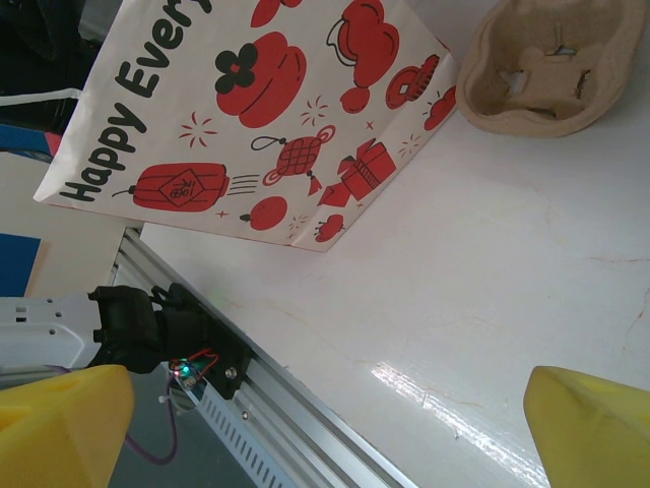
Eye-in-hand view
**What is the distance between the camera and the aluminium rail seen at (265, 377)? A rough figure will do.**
0.45m.

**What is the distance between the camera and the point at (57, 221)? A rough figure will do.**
0.65m.

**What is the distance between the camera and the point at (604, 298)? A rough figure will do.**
0.26m.

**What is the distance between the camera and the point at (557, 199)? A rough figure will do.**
0.29m.

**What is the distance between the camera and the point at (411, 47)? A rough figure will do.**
0.28m.

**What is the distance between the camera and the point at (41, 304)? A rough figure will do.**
0.38m.

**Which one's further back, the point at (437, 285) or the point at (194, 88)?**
The point at (437, 285).

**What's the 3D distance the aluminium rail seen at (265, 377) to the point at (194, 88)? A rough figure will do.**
0.33m.

